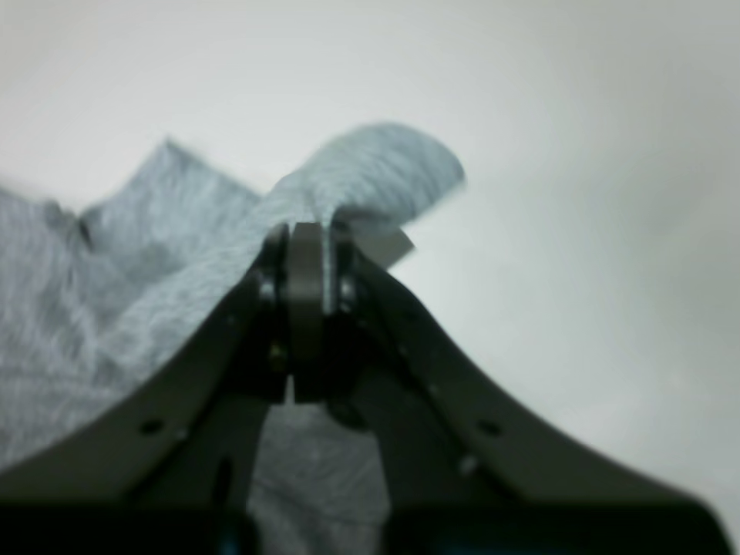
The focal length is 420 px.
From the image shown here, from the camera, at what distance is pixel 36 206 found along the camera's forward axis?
0.22 meters

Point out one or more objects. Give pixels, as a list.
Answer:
- fabric [375, 163]

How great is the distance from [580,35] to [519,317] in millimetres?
145

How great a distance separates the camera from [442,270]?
209 millimetres

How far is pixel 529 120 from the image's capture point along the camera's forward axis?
0.21 meters

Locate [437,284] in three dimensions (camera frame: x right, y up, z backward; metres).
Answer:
(0.032, -0.004, -0.209)

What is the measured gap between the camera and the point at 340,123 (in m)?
0.22

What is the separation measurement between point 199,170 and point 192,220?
0.03m

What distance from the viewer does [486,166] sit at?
21.3 centimetres

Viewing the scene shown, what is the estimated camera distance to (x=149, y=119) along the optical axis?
21.7 centimetres

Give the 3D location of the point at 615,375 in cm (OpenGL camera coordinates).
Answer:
(11.2, -4.5, -20.0)

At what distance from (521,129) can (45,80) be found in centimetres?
25.5

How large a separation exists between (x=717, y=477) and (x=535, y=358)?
8.9 centimetres

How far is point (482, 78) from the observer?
0.711 ft

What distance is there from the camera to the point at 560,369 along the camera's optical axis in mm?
202
